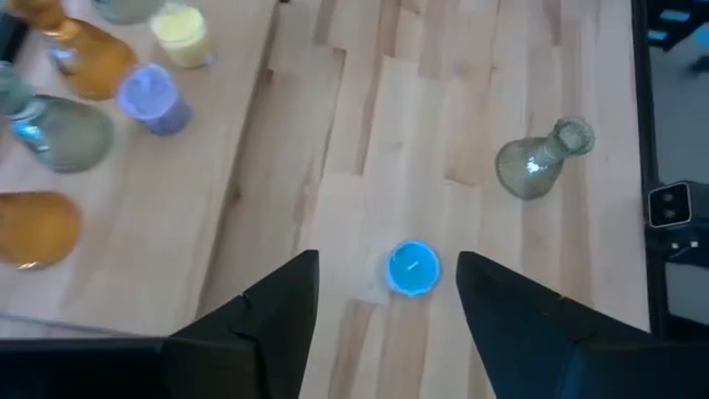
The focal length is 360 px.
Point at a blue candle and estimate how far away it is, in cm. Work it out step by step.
Position in the image: (414, 264)
Edges: (413, 241), (413, 295)
Size in the image = 295 − 241 = 54 px
Actual size ≈ 5.0 cm
Depth = focal length × actual size ÷ size in the image = 360 × 5.0 ÷ 54 = 33.3 cm
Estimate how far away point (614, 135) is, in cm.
43.1
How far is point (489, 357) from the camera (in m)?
0.086
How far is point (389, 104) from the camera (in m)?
0.422
